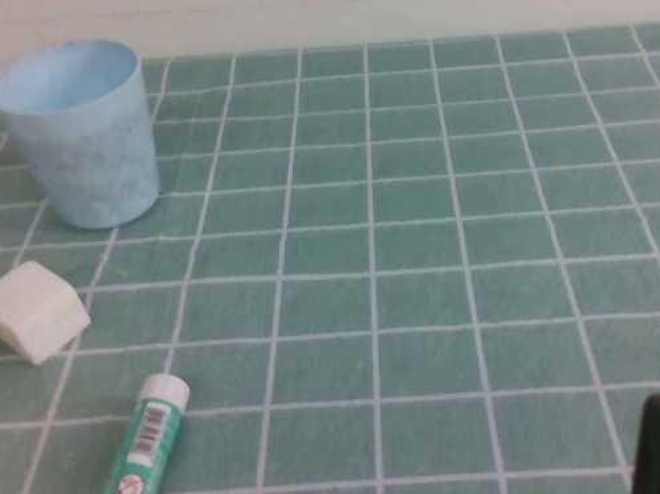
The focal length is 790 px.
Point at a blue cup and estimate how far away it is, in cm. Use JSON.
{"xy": [81, 135], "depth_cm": 40.2}
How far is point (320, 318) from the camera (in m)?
0.387
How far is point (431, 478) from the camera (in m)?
0.319
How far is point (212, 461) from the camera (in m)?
0.330
